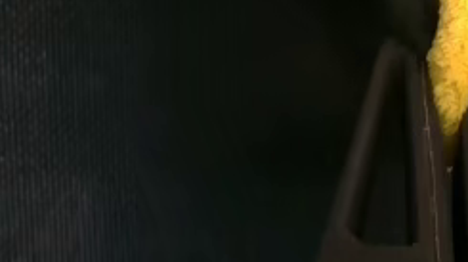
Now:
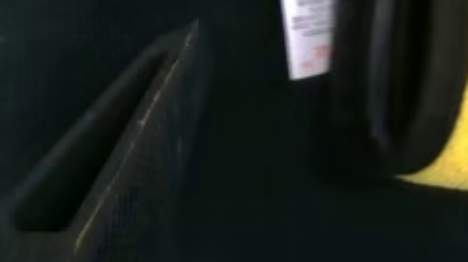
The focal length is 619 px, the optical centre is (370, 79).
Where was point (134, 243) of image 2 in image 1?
on the gripper
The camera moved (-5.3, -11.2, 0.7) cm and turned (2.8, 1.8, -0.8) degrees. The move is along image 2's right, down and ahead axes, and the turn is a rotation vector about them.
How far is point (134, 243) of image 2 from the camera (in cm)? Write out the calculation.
Same point in image 1: it moves with the camera, so can't triangulate
Estimated depth: about 8.7 cm
